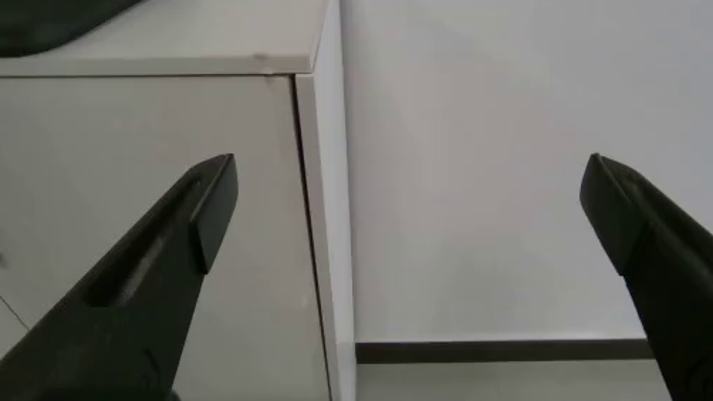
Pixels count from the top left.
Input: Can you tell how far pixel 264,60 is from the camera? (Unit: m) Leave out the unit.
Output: 0.267
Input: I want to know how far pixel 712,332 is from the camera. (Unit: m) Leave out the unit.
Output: 0.072
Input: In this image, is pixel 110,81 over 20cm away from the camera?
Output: Yes
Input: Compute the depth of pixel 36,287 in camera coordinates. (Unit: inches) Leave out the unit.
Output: 16.5
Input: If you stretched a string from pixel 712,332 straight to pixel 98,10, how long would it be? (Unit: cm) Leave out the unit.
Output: 35.3
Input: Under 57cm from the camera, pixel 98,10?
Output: Yes
